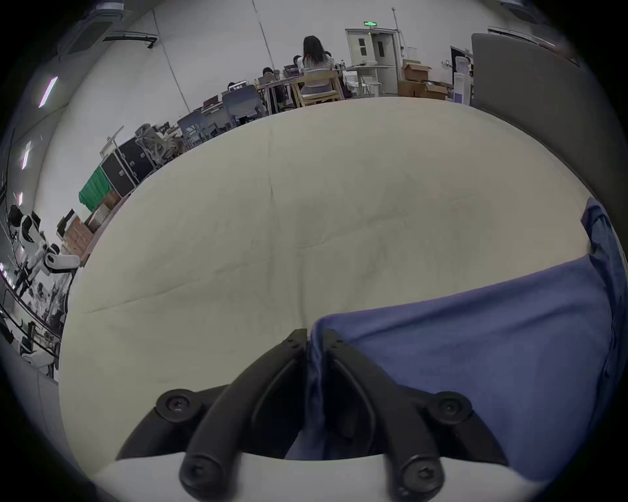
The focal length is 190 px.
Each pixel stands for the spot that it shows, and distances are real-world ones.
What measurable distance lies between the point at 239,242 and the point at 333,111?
58.3cm

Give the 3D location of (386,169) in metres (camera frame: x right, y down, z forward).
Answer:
(0.094, -0.107, 0.215)

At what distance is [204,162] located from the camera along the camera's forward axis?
0.447 meters

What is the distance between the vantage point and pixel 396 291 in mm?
123

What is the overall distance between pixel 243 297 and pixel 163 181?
672 mm

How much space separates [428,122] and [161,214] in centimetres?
67.1

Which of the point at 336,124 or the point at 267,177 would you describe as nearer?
the point at 267,177

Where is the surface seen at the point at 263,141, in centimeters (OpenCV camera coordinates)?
(-13.0, -28.0, 40.7)

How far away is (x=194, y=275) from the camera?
0.560 ft

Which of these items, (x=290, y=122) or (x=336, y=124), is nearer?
(x=336, y=124)

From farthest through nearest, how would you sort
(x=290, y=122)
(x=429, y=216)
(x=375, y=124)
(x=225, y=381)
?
(x=290, y=122) > (x=375, y=124) > (x=429, y=216) > (x=225, y=381)

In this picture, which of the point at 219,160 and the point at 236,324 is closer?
the point at 236,324

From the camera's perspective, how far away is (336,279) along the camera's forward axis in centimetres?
13.9

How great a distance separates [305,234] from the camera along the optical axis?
171 millimetres

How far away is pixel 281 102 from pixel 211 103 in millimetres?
1389

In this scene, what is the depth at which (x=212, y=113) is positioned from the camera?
2216 mm

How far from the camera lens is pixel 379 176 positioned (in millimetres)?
208

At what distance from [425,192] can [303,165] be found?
0.175m

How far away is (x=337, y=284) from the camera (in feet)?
0.449

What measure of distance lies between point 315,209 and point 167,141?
12.275 feet

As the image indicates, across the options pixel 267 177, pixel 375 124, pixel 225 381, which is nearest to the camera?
pixel 225 381

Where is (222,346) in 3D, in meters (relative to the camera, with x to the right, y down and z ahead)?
(-0.072, 0.074, 0.122)

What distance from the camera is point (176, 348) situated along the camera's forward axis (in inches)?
4.95
